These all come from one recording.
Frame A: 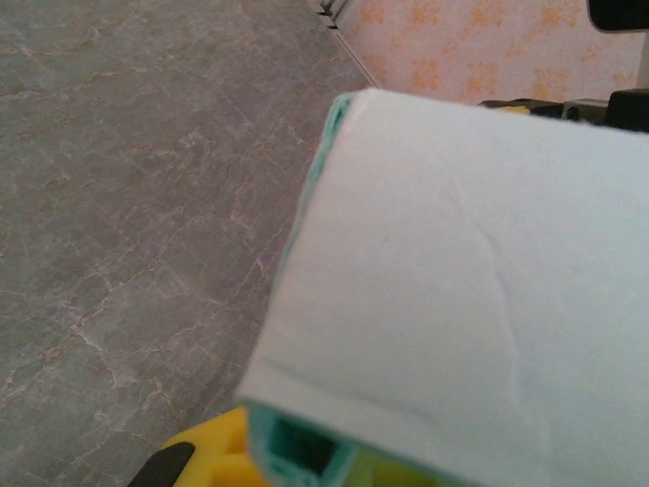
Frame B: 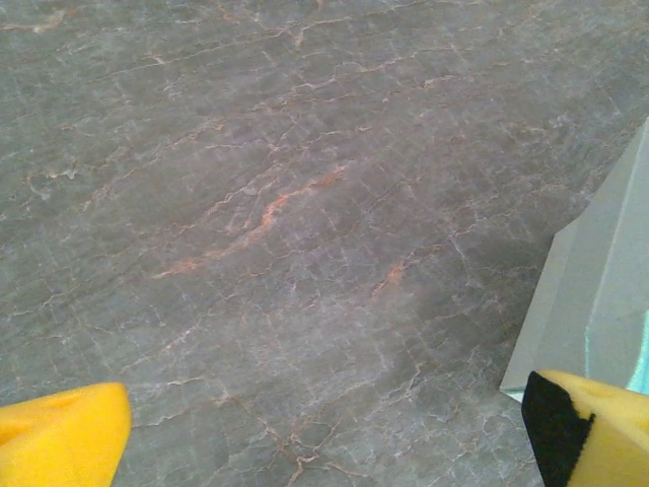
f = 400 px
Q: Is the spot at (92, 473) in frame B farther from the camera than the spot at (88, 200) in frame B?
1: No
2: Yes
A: 1
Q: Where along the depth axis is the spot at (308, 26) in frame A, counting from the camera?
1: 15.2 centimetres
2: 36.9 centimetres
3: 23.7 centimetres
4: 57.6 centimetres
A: 4
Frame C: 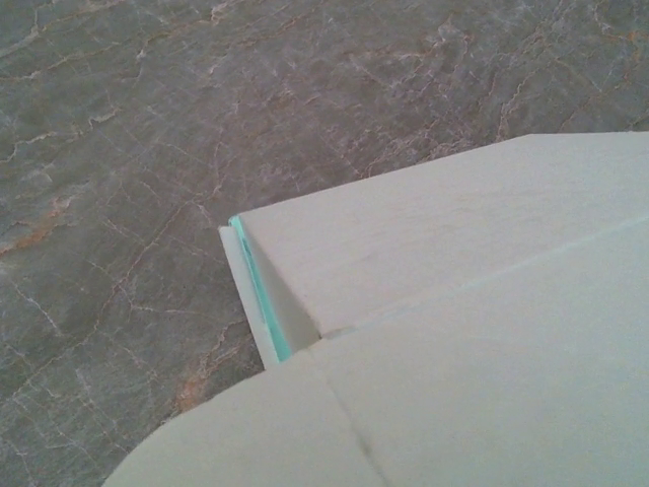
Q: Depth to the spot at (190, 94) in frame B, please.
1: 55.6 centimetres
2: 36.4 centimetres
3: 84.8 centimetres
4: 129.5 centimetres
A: 2
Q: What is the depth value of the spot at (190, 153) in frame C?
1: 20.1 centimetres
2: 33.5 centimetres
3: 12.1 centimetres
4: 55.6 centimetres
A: 1
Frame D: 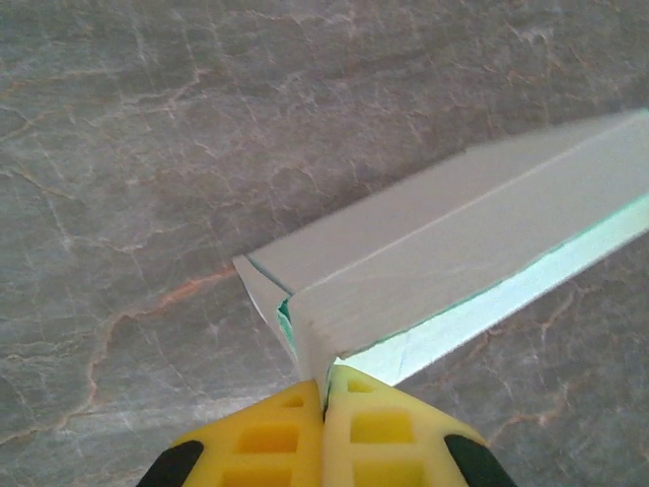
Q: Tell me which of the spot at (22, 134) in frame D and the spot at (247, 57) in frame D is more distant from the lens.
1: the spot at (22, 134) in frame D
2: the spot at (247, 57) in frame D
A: 2
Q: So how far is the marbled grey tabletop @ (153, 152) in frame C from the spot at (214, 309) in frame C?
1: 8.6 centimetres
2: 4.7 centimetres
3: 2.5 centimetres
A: 1
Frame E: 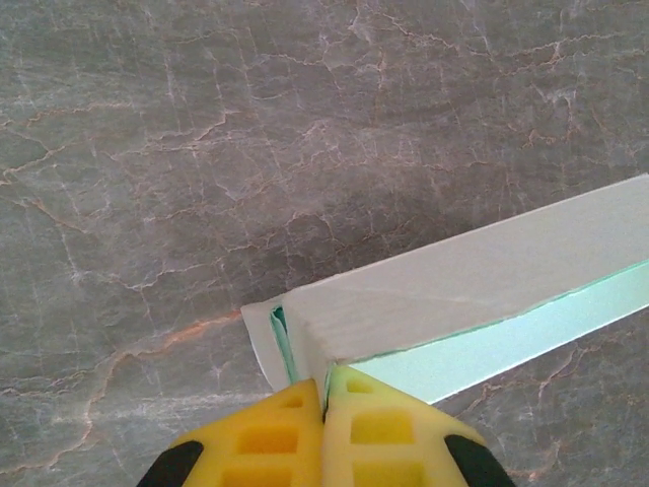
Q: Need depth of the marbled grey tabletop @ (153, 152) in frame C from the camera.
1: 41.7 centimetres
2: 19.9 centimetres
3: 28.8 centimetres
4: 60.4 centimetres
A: 2
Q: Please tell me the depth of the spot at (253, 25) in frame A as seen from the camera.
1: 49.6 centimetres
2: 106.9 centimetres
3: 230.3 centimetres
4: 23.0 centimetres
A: 1
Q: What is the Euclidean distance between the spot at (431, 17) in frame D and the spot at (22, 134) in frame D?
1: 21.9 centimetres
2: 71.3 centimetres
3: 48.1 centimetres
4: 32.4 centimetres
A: 1
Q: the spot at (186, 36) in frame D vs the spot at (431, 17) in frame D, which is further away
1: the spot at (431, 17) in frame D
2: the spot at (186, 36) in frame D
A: 1
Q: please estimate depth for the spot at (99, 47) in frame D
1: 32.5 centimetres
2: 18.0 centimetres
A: 2
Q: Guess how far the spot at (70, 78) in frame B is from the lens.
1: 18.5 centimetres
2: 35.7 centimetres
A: 2
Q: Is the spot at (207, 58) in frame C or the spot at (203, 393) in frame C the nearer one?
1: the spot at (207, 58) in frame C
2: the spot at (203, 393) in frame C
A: 2
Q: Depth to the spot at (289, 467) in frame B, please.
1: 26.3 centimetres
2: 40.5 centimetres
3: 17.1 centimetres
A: 1
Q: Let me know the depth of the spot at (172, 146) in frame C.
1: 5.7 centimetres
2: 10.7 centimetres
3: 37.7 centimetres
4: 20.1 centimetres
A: 4
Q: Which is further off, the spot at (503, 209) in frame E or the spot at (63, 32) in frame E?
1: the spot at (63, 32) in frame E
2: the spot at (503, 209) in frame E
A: 2
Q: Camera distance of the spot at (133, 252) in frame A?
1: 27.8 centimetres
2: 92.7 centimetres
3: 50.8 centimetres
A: 1
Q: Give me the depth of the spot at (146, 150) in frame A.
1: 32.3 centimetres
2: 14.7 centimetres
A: 1
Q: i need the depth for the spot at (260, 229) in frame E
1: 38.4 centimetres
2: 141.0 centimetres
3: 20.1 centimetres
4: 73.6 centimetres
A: 3
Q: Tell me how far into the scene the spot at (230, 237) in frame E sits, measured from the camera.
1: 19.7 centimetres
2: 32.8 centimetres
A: 1
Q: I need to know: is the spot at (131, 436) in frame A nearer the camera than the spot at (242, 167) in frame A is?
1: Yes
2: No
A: 1
